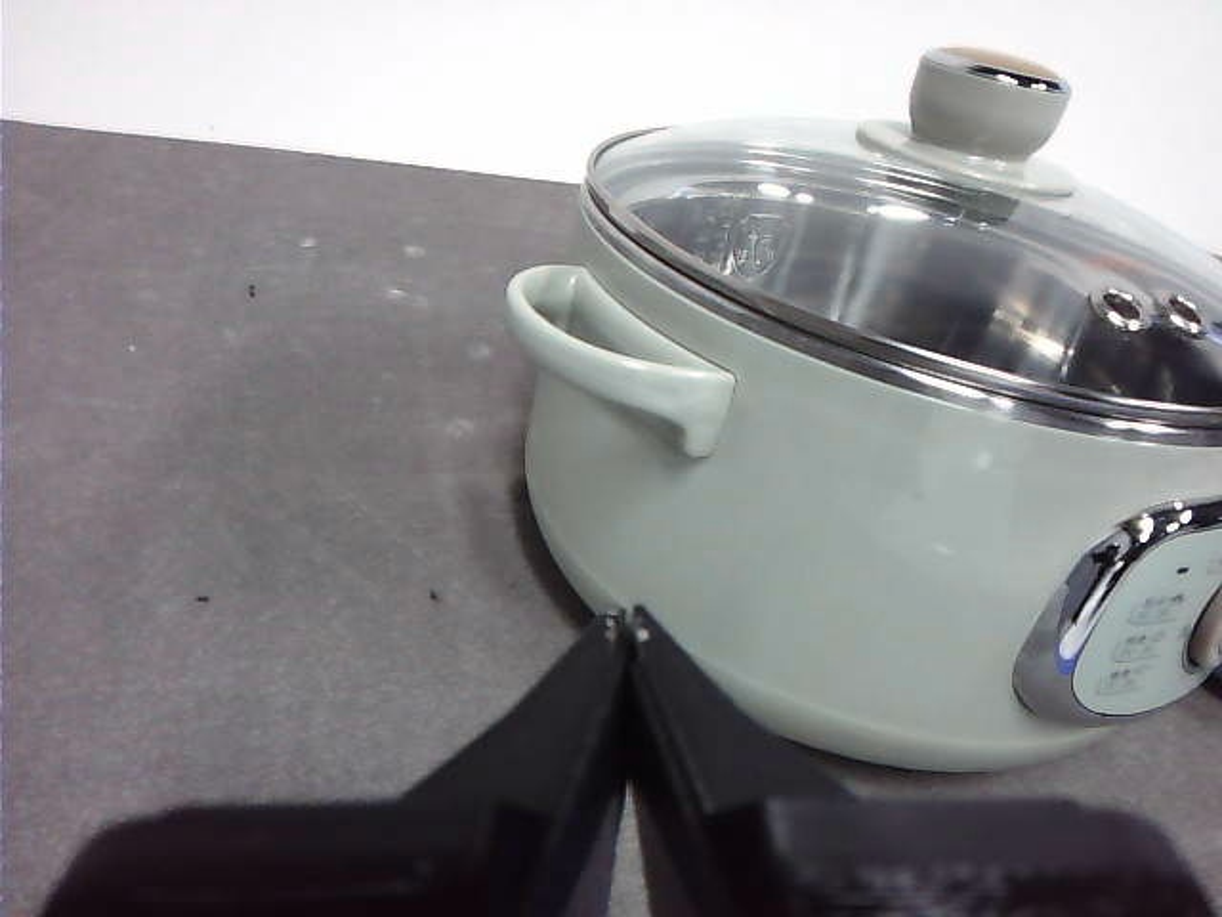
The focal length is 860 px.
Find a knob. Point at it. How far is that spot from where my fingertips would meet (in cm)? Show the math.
Where the fingertips would meet: pixel (624, 635), depth: about 13.3 cm
Knob: pixel (982, 104), depth: about 25.3 cm
Ahead = object depth - fingertip depth = 25.3 - 13.3 = 12.0 cm
Right of the fingertips: about 10.4 cm
Down from the fingertips: about -13.0 cm
Total distance = sqrt(ahead^2 + right^2 + down^2) = sqrt(12.0^2 + 10.4^2 + (-13.0)^2) = 20.5 cm
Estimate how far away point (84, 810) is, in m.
0.23
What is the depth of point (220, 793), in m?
0.24
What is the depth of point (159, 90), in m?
0.67
